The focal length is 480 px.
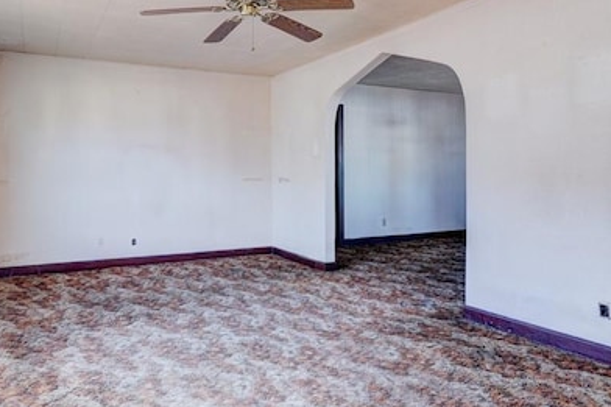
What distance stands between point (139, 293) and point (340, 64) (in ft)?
11.2

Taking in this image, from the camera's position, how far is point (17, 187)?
17.4ft

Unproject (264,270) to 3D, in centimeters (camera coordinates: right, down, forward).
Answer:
(-53, 81, 595)

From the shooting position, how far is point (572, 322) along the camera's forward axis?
3.59 m

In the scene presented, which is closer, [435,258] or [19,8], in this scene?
[19,8]

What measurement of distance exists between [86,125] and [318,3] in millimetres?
3890

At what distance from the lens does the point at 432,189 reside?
28.7 ft

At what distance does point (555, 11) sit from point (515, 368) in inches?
94.9

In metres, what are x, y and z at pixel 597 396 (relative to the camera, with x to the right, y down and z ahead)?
(1.56, 1.04, 2.94)

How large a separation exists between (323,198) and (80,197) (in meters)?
3.01

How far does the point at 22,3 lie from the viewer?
3.66 m

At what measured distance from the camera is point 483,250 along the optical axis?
417cm

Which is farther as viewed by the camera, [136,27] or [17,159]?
[17,159]

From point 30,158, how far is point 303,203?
11.3 feet

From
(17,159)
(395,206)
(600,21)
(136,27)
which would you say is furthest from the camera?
(395,206)

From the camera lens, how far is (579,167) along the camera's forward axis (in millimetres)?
3502

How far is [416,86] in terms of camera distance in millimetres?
8105

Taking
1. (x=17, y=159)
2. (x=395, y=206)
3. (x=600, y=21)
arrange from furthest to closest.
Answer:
(x=395, y=206), (x=17, y=159), (x=600, y=21)

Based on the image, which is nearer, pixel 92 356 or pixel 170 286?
pixel 92 356

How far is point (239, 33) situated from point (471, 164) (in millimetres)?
2480

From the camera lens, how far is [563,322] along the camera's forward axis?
365cm

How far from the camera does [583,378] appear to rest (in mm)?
3177

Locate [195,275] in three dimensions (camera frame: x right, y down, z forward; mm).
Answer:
(-1298, 831, 5585)
